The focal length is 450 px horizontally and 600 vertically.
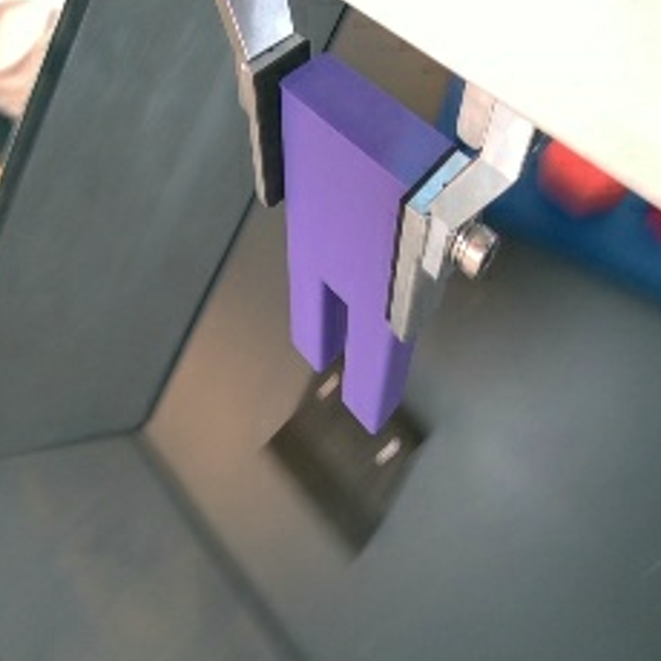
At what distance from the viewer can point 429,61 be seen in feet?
1.429

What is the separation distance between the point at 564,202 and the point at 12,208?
20.18 inches

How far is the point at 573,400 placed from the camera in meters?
0.376

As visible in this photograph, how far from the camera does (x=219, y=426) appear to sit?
19.93 inches

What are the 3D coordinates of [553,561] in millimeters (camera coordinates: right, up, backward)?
(186, -145, -375)

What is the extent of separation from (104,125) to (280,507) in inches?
13.57

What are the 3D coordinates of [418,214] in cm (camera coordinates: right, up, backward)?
(2.0, 2.0, -10.2)

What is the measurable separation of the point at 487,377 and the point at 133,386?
0.395 m

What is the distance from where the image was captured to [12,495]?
1.615ft

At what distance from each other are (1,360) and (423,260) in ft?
1.777

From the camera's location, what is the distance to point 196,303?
518 millimetres

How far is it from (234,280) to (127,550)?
0.250 metres

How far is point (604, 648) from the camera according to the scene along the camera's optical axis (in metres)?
0.359

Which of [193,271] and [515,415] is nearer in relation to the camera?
[515,415]

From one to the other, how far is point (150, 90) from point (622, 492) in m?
0.507

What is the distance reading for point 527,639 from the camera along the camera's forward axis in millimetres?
380

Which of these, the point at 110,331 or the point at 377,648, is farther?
the point at 110,331

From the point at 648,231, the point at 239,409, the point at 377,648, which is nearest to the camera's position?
the point at 648,231

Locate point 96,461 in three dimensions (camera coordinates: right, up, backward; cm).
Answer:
(-27.8, -11.7, -52.5)

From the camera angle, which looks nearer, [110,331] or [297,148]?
[297,148]

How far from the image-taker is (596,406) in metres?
0.369

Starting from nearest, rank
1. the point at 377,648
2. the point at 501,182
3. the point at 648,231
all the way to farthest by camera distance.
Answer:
the point at 501,182 → the point at 648,231 → the point at 377,648

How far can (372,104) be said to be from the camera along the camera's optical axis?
0.126 metres
